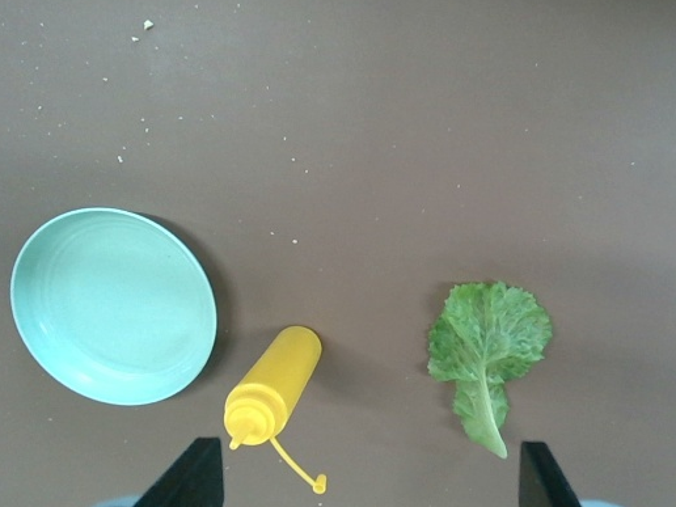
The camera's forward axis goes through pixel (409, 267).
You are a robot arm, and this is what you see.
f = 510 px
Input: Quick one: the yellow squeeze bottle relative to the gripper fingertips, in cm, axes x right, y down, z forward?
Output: (-9.1, 3.4, 18.9)
